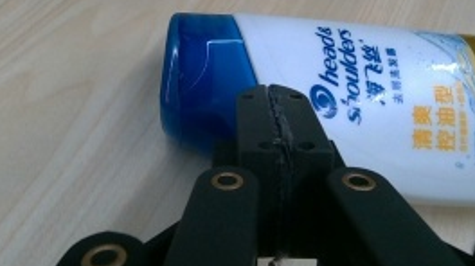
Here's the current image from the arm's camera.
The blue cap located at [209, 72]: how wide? 2.4 centimetres
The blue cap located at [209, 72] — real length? I'd say 3.8 centimetres.
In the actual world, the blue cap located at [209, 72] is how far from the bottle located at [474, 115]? They're about 8.3 centimetres apart.
